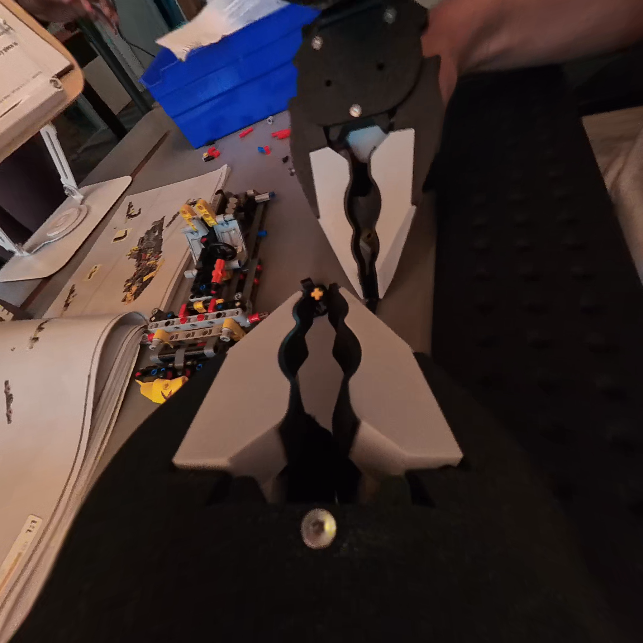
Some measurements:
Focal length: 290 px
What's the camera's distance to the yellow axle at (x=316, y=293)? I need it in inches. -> About 5.2 inches.
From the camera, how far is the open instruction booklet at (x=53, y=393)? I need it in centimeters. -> About 23.4 centimeters.
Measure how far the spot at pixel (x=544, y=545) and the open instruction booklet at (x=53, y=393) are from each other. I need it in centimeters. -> About 31.5 centimeters.
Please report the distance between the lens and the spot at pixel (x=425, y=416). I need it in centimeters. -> About 7.4 centimeters.
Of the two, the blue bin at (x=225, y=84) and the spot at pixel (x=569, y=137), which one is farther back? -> The blue bin at (x=225, y=84).
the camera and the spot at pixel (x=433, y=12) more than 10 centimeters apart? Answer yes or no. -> Yes.
